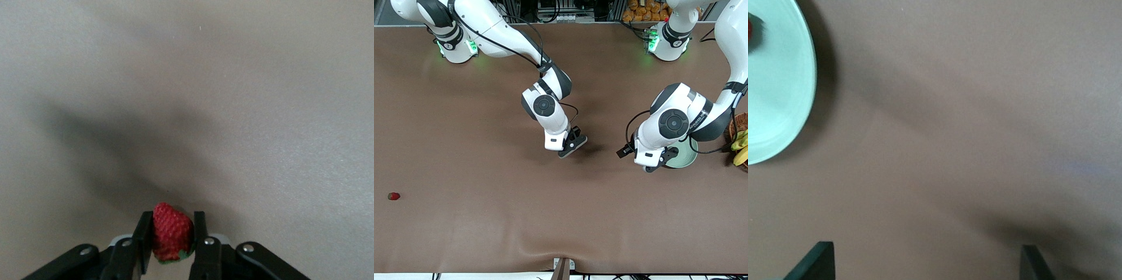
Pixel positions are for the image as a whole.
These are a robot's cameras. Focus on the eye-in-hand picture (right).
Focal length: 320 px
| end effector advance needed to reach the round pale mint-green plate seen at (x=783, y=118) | 14.1 cm |
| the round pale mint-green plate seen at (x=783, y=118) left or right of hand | Left |
